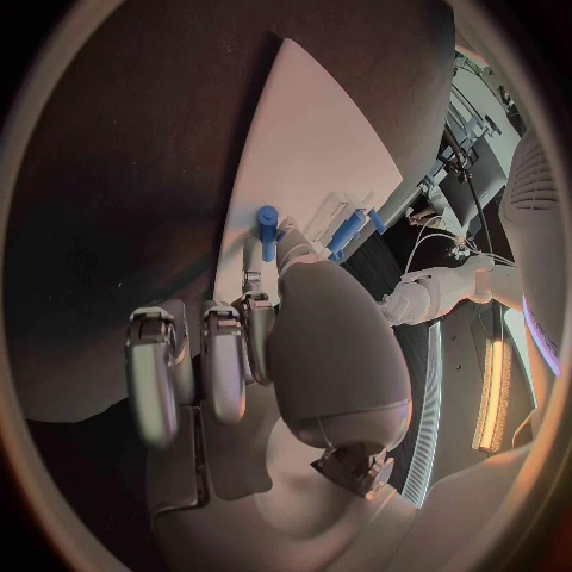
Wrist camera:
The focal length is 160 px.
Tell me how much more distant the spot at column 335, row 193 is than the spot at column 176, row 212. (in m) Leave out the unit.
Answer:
0.075
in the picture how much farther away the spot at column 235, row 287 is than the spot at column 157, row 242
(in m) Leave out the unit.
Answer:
0.104
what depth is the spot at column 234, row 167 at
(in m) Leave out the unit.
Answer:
0.072
